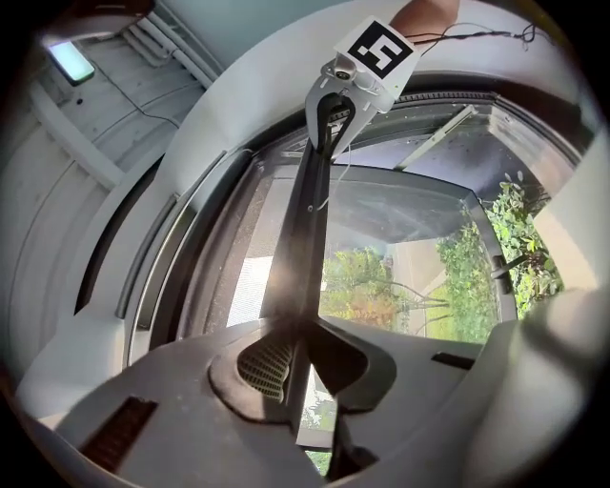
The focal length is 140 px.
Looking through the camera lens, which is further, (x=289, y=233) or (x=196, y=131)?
(x=196, y=131)

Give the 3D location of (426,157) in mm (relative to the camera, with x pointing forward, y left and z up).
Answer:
(332, -388, 273)

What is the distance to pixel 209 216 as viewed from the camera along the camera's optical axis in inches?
11.02

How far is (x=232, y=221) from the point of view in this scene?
310mm

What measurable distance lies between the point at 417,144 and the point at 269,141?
18.04 inches

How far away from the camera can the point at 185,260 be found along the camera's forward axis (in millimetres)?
227

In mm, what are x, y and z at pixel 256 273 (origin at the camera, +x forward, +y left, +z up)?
(305, 103, -64)

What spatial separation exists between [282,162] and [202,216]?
30.4 centimetres

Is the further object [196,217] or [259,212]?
[259,212]

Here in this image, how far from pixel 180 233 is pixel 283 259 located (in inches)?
36.67

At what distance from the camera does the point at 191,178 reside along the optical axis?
23.07 inches

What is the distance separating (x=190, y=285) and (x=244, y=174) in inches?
12.34

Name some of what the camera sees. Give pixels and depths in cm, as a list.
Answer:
- bar (301, 239): 12.9 cm

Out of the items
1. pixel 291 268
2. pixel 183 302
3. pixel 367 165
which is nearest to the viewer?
pixel 291 268

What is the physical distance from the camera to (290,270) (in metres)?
0.119

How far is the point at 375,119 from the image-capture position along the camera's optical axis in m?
0.287

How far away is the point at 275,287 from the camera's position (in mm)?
114

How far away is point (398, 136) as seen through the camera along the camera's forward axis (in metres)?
0.318
